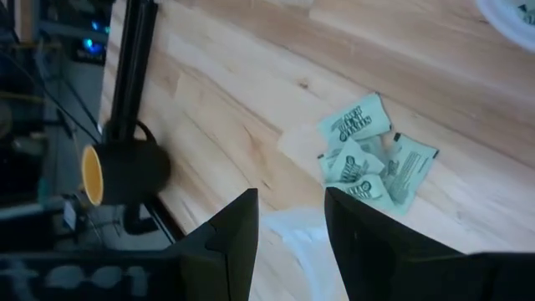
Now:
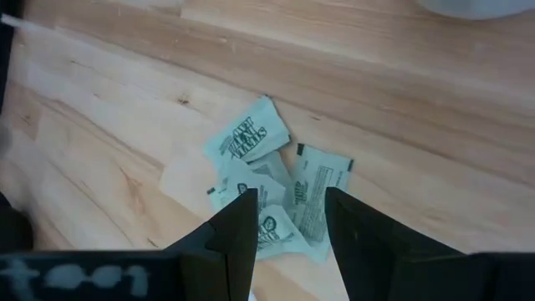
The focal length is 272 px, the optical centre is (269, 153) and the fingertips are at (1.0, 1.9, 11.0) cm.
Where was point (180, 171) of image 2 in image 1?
[295, 138]
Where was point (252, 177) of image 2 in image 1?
[359, 152]
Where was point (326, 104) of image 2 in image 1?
[425, 106]
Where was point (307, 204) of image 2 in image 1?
[396, 177]
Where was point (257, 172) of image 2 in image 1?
[362, 149]
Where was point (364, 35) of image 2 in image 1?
[468, 56]
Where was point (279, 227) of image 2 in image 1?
[373, 189]
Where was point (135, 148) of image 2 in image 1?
[259, 115]
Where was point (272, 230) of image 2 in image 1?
[367, 190]
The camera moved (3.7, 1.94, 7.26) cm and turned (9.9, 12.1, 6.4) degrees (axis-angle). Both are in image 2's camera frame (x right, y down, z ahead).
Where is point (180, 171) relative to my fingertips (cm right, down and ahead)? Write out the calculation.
In image 1: (295, 138)
Lens distortion: small
Corrected for the turn = (295, 138) rotated by (-9.9, -12.1, -6.4) degrees = (238, 186)
Disparity in x = 238 - 180 = 58 px
Pixels from centre = 238 - 269 = -31 px
Depth = (focal length · move right - pixels from centre · move ahead) / disparity = (272 · 3.7 - (-31) · 7.26) / 58 = (1006.4 - (-225.06)) / 58 = 1231.46 / 58 = 21.2 cm
Right of the camera = (x - centre x) · depth / focal length = (180 - 269) · 21.2 / 272 = -6.9 cm
Down from the camera = (y - centre y) · depth / focal length = (171 - 153) · 21.2 / 272 = 1.4 cm
From the fingertips = (right, down, depth) - fingertips = (-6.9, 1.4, 21.2) - (1.0, 1.9, 11.0) = (-7.9, -0.5, 10.2) cm
Between the fingers? no
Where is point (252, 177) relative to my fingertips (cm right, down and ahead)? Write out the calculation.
In image 1: (359, 152)
Lens distortion: small
Corrected for the turn = (359, 152) rotated by (-9.9, -12.1, -6.4) degrees = (301, 192)
Disparity in x = 301 - 252 = 49 px
Pixels from centre = 301 - 269 = 32 px
Depth = (focal length · move right - pixels from centre · move ahead) / disparity = (272 · 3.7 - 32 · 7.26) / 49 = (1006.4 - 232.32) / 49 = 774.08 / 49 = 15.8 cm
Right of the camera = (x - centre x) · depth / focal length = (252 - 269) · 15.8 / 272 = -1.0 cm
Down from the camera = (y - centre y) · depth / focal length = (177 - 153) · 15.8 / 272 = 1.4 cm
From the fingertips = (right, down, depth) - fingertips = (-1.0, 1.4, 15.8) - (1.0, 1.9, 11.0) = (-2.0, -0.5, 4.8) cm
Between the fingers? no
